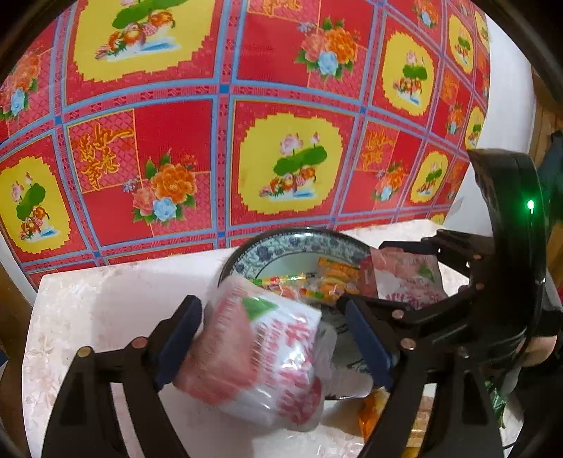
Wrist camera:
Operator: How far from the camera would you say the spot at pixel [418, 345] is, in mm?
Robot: That's 65 mm.
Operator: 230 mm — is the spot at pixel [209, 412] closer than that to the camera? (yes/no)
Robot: yes
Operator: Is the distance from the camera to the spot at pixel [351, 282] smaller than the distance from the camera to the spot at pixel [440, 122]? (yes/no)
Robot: yes
